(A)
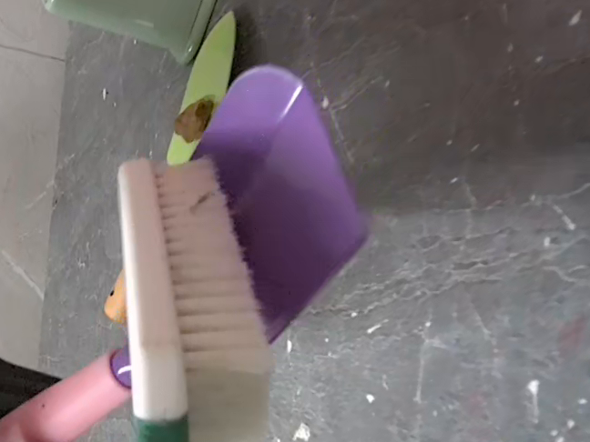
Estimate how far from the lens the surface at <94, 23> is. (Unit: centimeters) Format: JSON {"answer_cm": 38.2}
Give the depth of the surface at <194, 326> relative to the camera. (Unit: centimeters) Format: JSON {"answer_cm": 12.1}
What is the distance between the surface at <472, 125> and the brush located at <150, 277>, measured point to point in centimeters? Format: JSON {"answer_cm": 15.1}
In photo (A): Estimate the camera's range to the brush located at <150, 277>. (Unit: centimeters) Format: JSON {"answer_cm": 12.5}
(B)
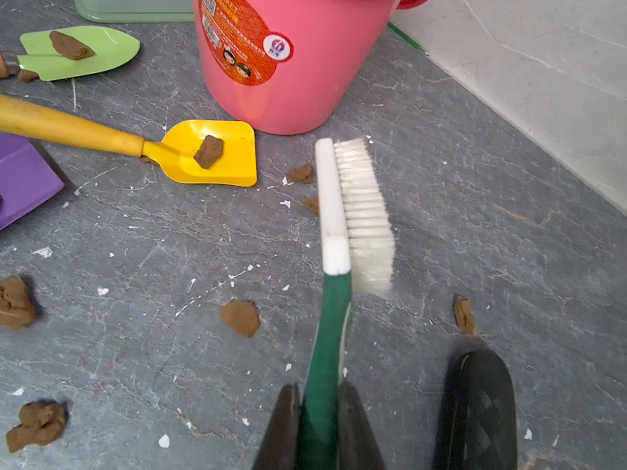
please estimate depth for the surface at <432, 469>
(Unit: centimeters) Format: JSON {"answer_cm": 27.7}
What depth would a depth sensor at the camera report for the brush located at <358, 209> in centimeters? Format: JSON {"answer_cm": 12.5}
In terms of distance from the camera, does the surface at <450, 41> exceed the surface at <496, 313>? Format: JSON {"answer": true}
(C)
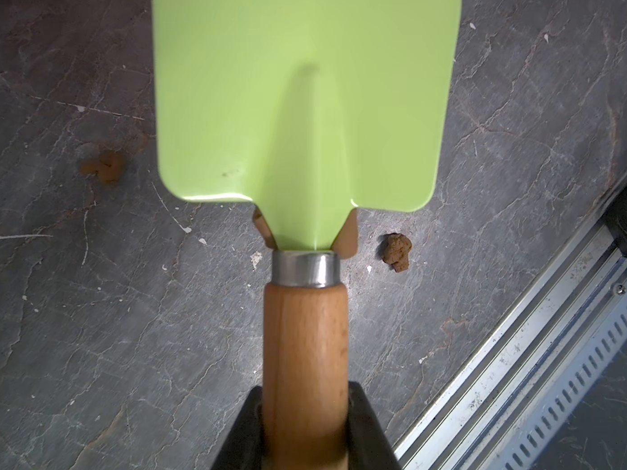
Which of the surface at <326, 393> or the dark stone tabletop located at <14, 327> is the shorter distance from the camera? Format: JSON {"answer": "surface at <326, 393>"}
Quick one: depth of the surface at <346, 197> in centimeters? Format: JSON {"answer_cm": 7.8}
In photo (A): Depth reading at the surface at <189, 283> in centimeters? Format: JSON {"answer_cm": 13.1}
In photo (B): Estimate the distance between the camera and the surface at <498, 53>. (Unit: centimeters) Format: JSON {"answer_cm": 46.0}
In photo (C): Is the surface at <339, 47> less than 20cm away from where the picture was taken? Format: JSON {"answer": true}
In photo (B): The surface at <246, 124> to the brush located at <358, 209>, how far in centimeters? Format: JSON {"answer_cm": 24.3}
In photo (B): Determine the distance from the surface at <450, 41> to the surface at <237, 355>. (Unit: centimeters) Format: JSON {"answer_cm": 52.0}
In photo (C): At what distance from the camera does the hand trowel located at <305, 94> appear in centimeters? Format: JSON {"answer_cm": 7.1}
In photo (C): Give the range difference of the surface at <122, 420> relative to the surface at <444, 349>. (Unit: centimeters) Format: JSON {"answer_cm": -6.6}
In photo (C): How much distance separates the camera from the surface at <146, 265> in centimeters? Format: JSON {"answer_cm": 19.8}
